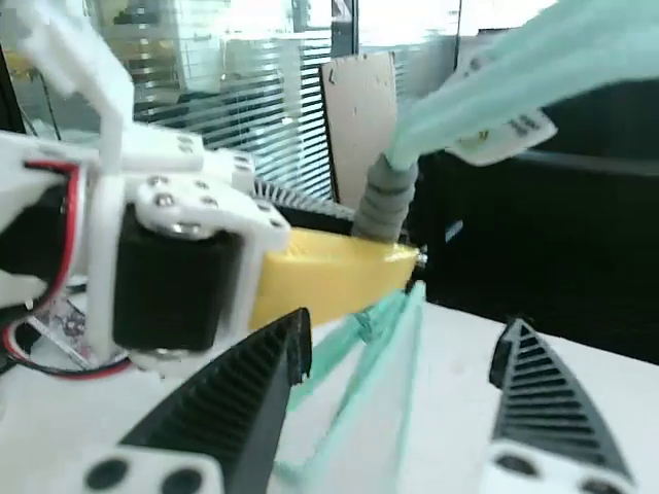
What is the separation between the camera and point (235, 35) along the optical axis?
951 mm

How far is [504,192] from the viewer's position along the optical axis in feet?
2.100

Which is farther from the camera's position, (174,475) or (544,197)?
(544,197)

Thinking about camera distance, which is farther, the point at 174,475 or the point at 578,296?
the point at 578,296

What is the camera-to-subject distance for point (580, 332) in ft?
2.269

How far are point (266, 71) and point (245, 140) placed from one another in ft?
0.528

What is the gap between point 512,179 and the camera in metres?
0.616

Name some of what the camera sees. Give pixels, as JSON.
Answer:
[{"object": "pouch", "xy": [375, 416]}]

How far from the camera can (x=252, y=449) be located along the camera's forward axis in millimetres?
87

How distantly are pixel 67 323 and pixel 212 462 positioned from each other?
542 mm

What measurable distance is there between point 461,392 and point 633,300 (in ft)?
1.069

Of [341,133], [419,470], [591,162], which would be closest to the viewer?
[419,470]

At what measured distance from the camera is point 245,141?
3.397 feet

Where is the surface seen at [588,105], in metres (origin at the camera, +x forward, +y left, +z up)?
(0.690, -0.369, 0.210)

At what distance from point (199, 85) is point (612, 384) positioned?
842 millimetres

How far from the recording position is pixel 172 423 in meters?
0.083

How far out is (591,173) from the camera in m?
0.536

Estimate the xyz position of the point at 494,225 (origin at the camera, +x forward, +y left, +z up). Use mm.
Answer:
(686, -230, 31)
